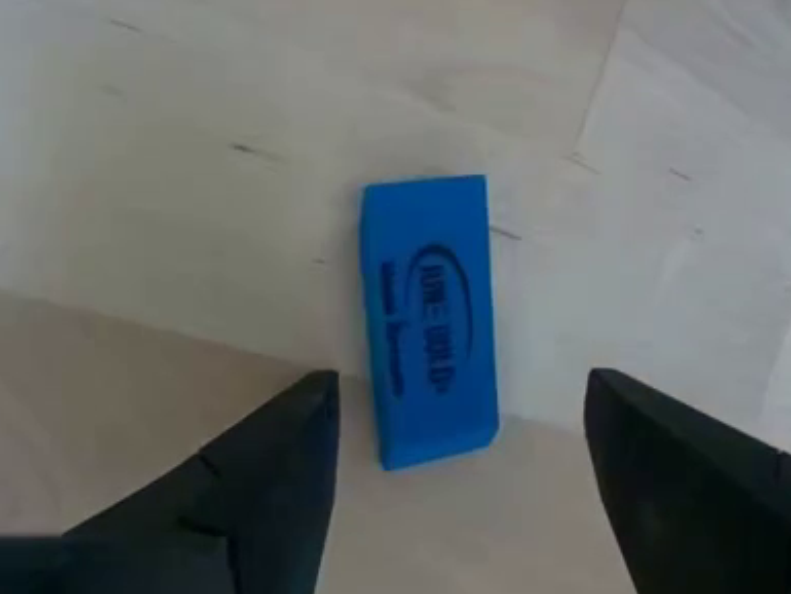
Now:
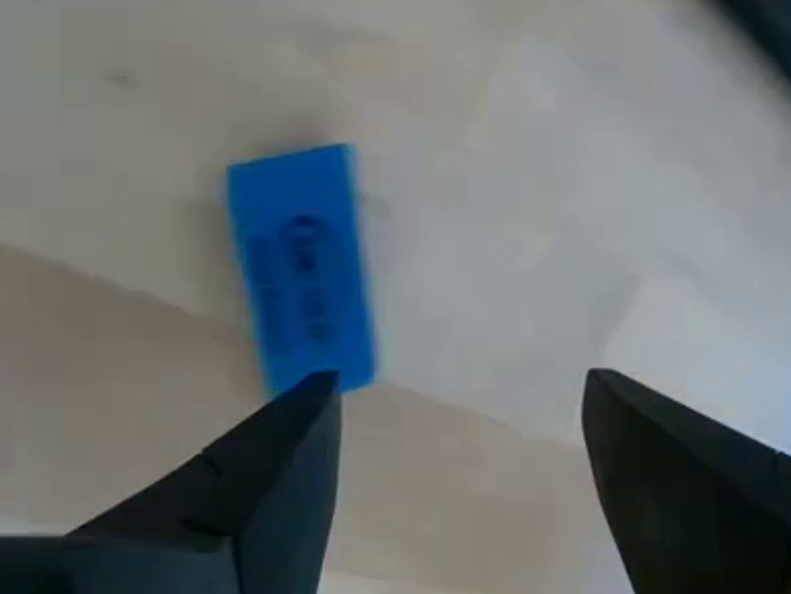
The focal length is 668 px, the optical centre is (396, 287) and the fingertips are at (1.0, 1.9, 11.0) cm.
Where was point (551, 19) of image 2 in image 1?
[650, 23]
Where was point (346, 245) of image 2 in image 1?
[476, 278]
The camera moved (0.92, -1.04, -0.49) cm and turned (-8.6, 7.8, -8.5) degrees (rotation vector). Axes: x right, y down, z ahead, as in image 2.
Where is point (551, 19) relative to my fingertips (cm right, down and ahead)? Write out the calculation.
Match in image 1: (650, 23)
Lens distortion: small
With the camera's turn undone = (650, 23) rotated by (8.6, -7.8, 8.5) degrees = (608, -49)
Shift in y = -49 - 19 = -68 px
Pixels from centre = -49 - 287 = -336 px
Depth = (focal length * move down - pixels from centre * move ahead) / shift = (668 * (-1.04) - (-336) * (-0.49)) / (-68) = (-694.72 - 164.64) / (-68) = -859.36 / (-68) = 12.6 cm
Right of the camera = (x - centre x) * depth / focal length = (551 - 396) * 12.6 / 668 = 2.9 cm
Down from the camera = (y - centre y) * depth / focal length = (19 - 287) * 12.6 / 668 = -5.1 cm
Offset = (right, down, depth) - fingertips = (2.9, -5.1, 12.6) - (1.0, 1.9, 11.0) = (1.9, -7.0, 1.6) cm
Between the fingers? no
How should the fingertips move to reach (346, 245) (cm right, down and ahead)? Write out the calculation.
Match in image 1: (476, 278)
Lens distortion: small
With the camera's turn undone = (476, 278) rotated by (8.6, -7.8, 8.5) degrees = (393, 183)
Shift in y = 183 - 245 = -62 px
Pixels from centre = 183 - 287 = -104 px
Depth = (focal length * move down - pixels from centre * move ahead) / shift = (668 * (-1.04) - (-104) * (-0.49)) / (-62) = (-694.72 - 50.96) / (-62) = -745.68 / (-62) = 12.0 cm
Right of the camera = (x - centre x) * depth / focal length = (346 - 396) * 12.0 / 668 = -0.9 cm
Down from the camera = (y - centre y) * depth / focal length = (245 - 287) * 12.0 / 668 = -0.8 cm
Offset = (right, down, depth) - fingertips = (-0.9, -0.8, 12.0) - (1.0, 1.9, 11.0) = (-1.9, -2.7, 1.0) cm
Between the fingers? no
